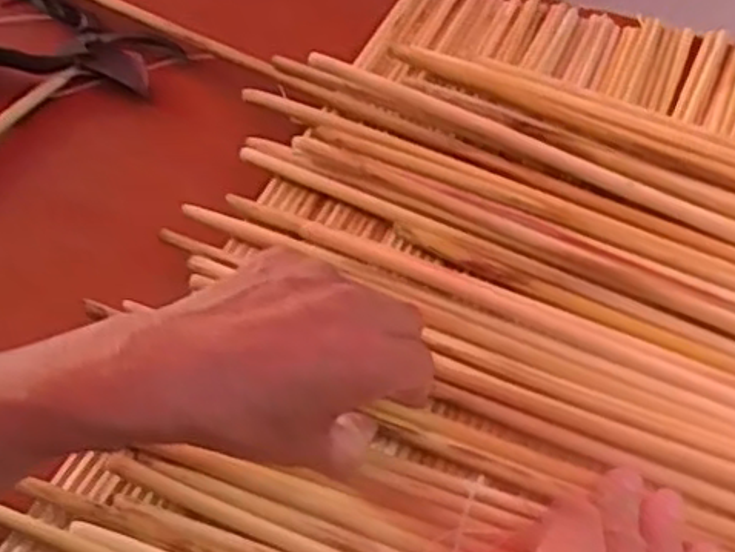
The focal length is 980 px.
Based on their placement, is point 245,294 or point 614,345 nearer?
point 245,294

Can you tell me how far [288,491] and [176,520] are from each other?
0.168ft

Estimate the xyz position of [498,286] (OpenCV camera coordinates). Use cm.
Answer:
(6.7, 0.6, 50.0)

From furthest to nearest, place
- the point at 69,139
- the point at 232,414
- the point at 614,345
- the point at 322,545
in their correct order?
the point at 69,139 > the point at 614,345 > the point at 322,545 > the point at 232,414

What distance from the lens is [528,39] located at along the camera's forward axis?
0.66m

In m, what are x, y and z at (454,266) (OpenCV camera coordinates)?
(0.045, -0.005, 0.512)

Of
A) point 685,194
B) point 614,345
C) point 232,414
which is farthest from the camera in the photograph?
point 685,194

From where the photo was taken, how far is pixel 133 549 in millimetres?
416

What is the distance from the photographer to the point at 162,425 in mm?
361

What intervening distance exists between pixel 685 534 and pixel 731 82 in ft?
1.02

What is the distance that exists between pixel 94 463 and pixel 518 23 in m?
0.40

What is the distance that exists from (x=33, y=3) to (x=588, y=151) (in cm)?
39.6

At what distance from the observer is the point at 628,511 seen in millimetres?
402

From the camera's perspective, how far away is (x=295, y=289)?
1.282ft

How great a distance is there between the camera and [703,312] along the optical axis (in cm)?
48.3

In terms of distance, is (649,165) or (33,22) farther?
(33,22)

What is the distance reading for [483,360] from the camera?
1.543 feet

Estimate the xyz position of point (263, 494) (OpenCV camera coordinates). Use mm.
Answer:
(-46, 97, 431)

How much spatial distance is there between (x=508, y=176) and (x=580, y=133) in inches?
1.91

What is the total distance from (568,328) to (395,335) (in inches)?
4.40

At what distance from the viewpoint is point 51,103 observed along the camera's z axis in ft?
2.11

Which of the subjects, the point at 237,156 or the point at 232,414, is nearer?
the point at 232,414

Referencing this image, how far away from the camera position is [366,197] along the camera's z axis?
538mm
